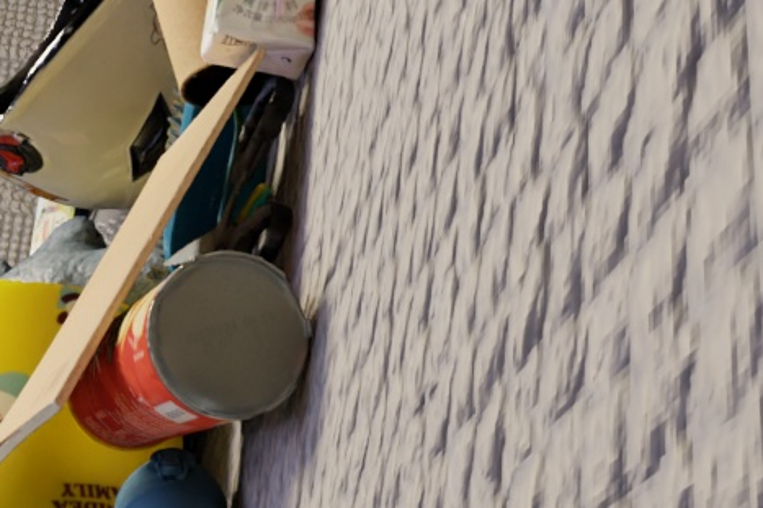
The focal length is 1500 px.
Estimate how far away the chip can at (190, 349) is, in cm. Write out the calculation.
Edges: (74, 416), (297, 299)
Physical size parallel to the image plane ≈ 11.8 cm
Size in pixels = √((297 - 74)² + (416 - 299)²) = 252 px
Distance from the camera = focal length × physical size / size in pixels = 1500 × 11.8 / 252 = 70.2 cm
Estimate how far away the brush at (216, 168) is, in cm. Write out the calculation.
Edges: (266, 88), (166, 261)
Physical size parallel to the image plane ≈ 11.6 cm
Size in pixels = √((266 - 166)² + (261 - 88)²) = 200 px
Distance from the camera = focal length × physical size / size in pixels = 1500 × 11.6 / 200 = 87.0 cm
